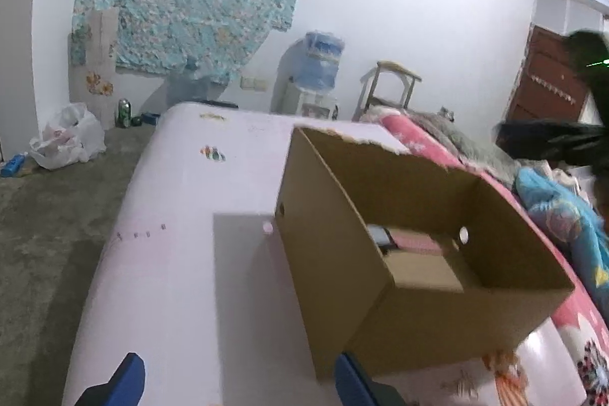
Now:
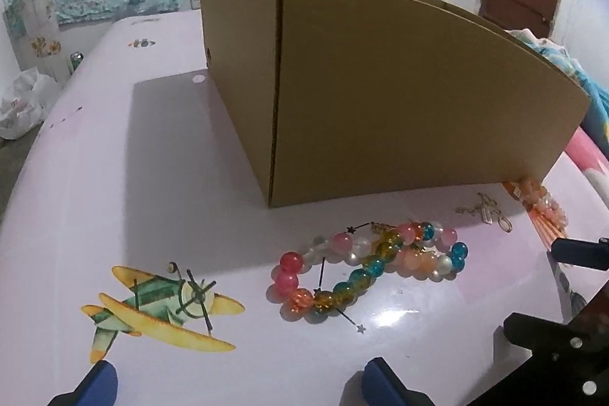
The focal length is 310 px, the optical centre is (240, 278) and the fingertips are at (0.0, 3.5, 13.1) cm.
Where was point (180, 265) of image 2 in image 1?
out of view
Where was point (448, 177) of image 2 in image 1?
[442, 360]
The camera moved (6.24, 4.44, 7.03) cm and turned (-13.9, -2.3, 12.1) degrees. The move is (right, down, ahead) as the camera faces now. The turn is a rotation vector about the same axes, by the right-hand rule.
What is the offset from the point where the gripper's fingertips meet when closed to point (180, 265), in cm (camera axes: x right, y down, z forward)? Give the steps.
Match in image 1: out of view, so can't triangulate
Depth ~ 14.0 cm
Right of the camera = (x - centre x) * depth / focal length = (180 - 240) * 14.0 / 310 = -2.7 cm
Down from the camera = (y - centre y) * depth / focal length = (265 - 278) * 14.0 / 310 = -0.6 cm
Offset = (right, down, depth) - fingertips = (-2.7, -0.6, 14.0) - (0.0, 3.5, 13.1) = (-2.7, -4.1, 0.9) cm
Would the fingertips close on that exact spot? no
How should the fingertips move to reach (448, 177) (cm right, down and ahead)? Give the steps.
Match in image 1: (442, 360)
Lens distortion: too large to triangulate
Depth ~ 16.1 cm
Right of the camera ~ 13.5 cm
Down from the camera ~ -6.6 cm
Offset = (right, down, depth) - fingertips = (13.5, -6.6, 16.1) - (0.0, 3.5, 13.1) = (13.5, -10.1, 3.0) cm
Would the fingertips close on that exact spot? no
